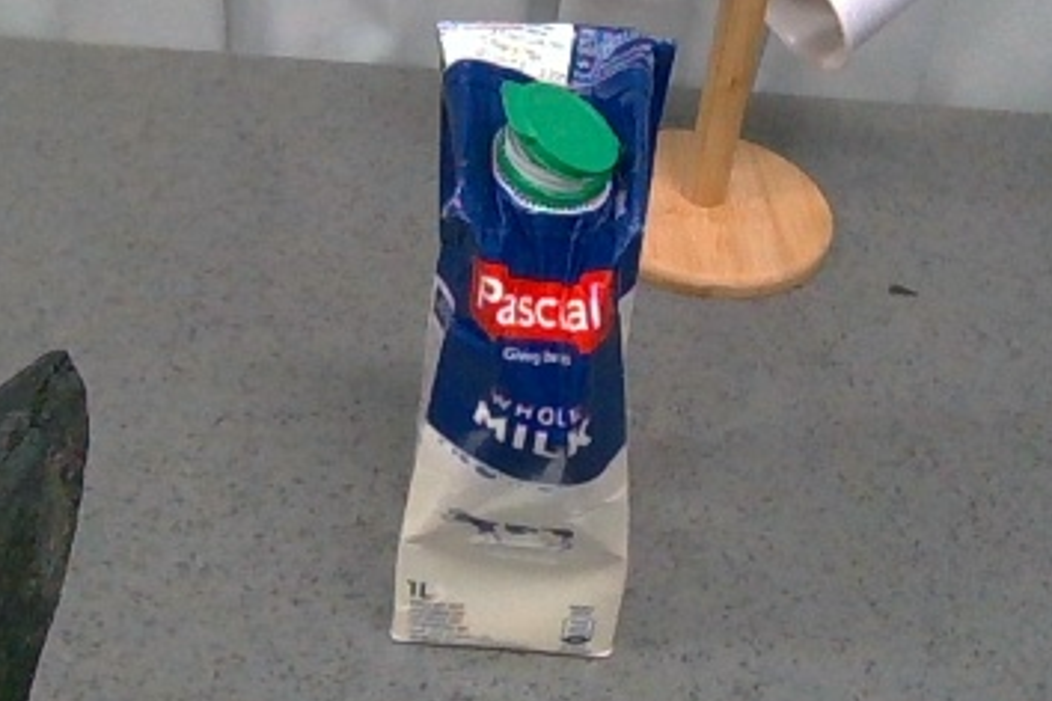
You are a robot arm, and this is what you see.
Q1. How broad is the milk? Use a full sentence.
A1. Edge to edge, the milk spans 53 millimeters.

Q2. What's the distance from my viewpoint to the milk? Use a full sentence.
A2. The milk has a depth from the camera of 298 millimeters.

